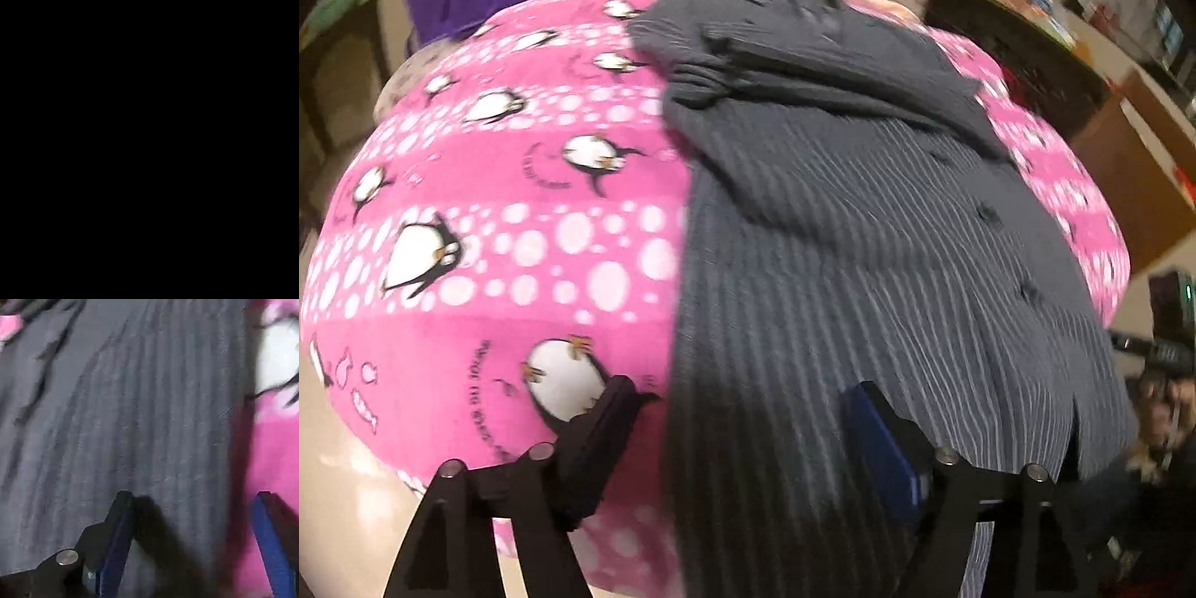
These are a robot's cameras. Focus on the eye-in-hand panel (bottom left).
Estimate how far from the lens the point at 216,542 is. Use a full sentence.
The camera is separated from the point at 216,542 by 107 mm.
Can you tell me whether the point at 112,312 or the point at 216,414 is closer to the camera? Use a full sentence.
In the depth comparison of the point at 112,312 and the point at 216,414, the closer one is the point at 216,414.
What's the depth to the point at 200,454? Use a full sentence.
Looking through the camera, the point at 200,454 is about 119 mm away.
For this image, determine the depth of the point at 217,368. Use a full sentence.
By my estimate, the point at 217,368 is 129 mm from the camera.
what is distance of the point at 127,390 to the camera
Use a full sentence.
The point at 127,390 lies at roughly 146 mm from the camera.
